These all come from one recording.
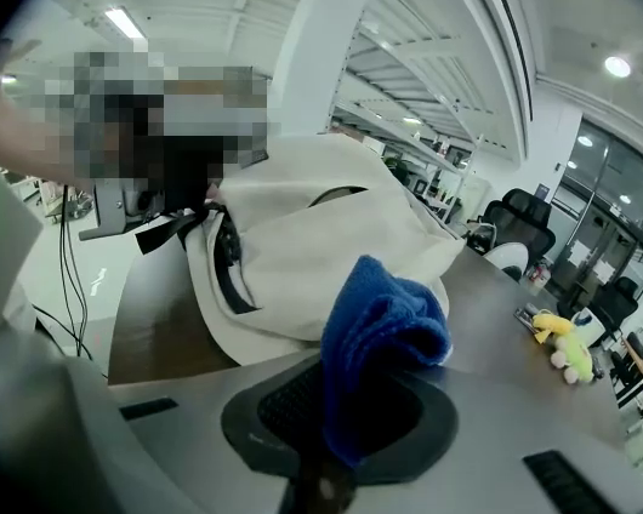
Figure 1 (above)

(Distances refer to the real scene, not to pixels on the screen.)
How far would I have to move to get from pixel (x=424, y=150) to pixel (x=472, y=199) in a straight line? Roughly 4.183 m.
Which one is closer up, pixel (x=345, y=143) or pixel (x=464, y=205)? I'd say pixel (x=345, y=143).
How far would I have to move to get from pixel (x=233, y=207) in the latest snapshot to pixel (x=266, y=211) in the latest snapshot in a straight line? Roughly 0.044 m.
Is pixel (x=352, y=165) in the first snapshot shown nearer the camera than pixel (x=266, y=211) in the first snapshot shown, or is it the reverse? Pixel (x=266, y=211) in the first snapshot shown is closer to the camera.
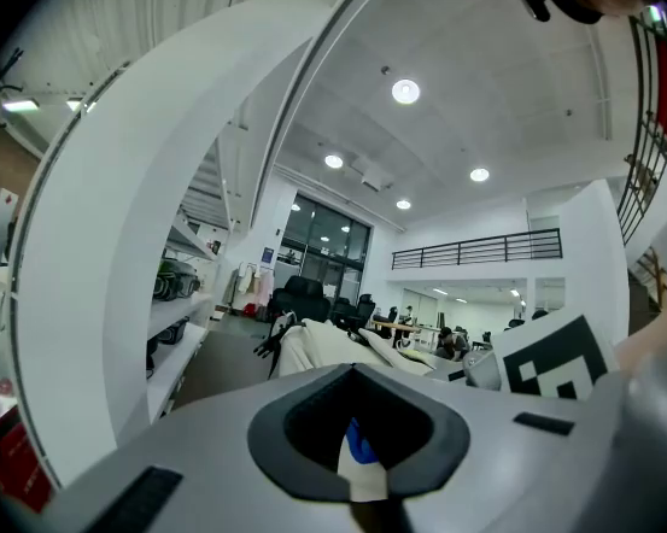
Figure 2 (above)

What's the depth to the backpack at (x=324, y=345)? 0.294 m or so.
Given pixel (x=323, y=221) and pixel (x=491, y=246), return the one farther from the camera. Pixel (x=323, y=221) lies farther out.
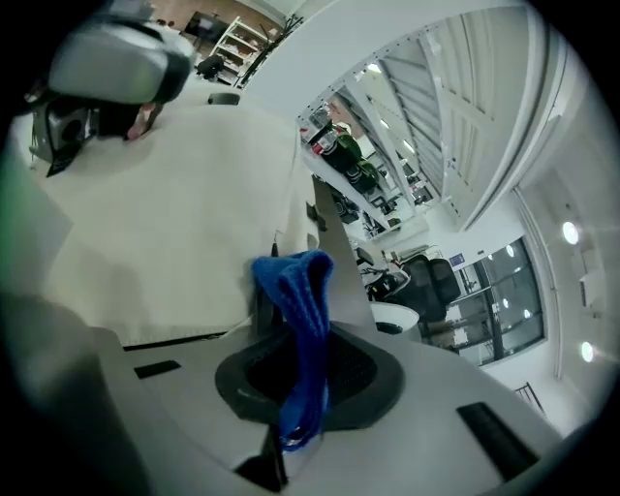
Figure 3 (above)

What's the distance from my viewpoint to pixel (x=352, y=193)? 1.180 m.
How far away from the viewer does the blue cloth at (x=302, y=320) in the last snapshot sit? Maybe 0.080 m.
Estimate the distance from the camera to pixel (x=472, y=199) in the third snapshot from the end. Its depth is about 3.765 m.
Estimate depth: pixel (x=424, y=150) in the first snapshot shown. Roughly 1.169 m from the viewpoint.
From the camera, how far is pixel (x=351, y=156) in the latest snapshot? Somewhere near 0.970 m.
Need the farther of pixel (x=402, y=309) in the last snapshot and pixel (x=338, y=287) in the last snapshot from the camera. Pixel (x=402, y=309) in the last snapshot is deeper.
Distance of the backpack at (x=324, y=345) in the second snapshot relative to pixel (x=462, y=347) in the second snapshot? 3.118 m or so.
